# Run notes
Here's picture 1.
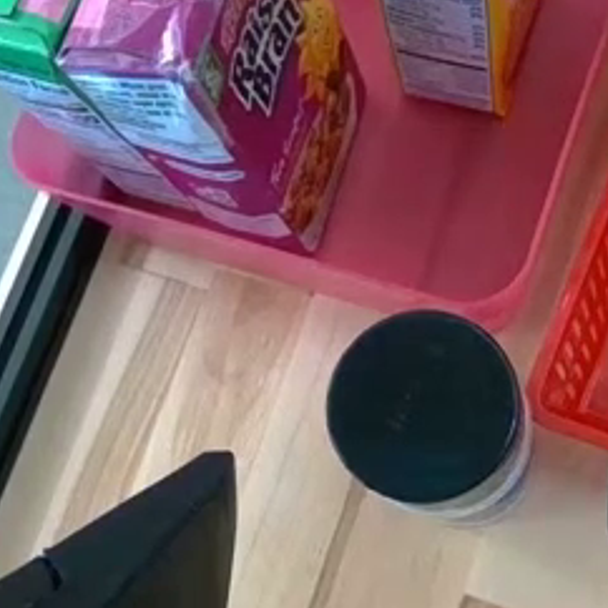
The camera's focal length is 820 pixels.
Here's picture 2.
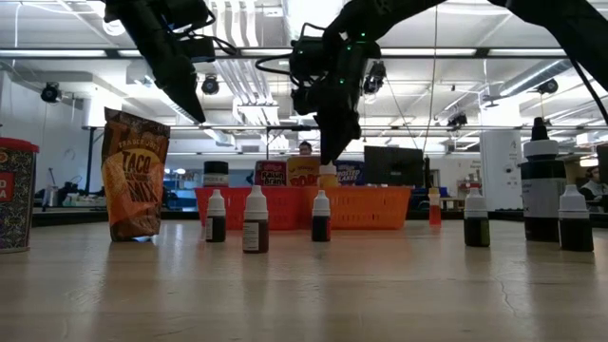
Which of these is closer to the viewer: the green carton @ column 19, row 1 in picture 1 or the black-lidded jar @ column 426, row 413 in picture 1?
the black-lidded jar
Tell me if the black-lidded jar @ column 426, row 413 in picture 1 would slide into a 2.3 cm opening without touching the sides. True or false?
false
